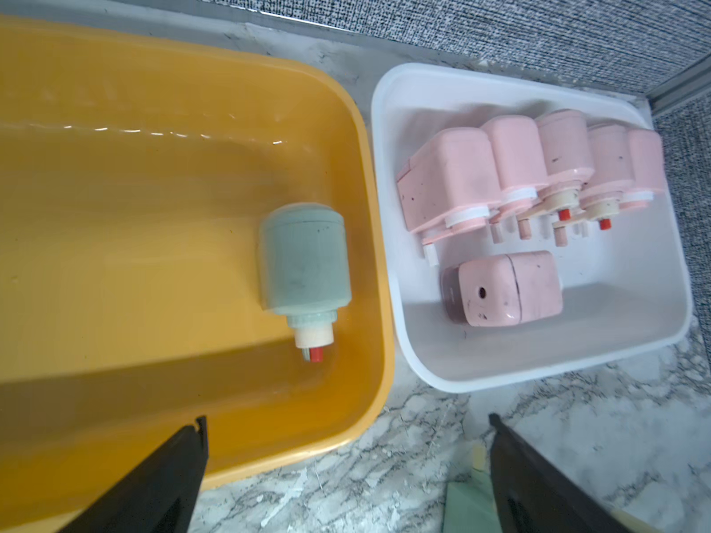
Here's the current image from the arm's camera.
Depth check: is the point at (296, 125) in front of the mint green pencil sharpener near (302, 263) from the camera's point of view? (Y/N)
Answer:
N.
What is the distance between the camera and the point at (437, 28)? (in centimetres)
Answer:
Roughly 36.1 cm from the viewpoint.
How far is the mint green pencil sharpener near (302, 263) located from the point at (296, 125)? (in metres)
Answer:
It's about 0.136 m.
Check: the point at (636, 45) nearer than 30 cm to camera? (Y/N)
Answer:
N.
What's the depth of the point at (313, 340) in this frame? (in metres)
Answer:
The camera is 0.187 m from the point at (313, 340).
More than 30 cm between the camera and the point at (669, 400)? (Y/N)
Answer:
Y.
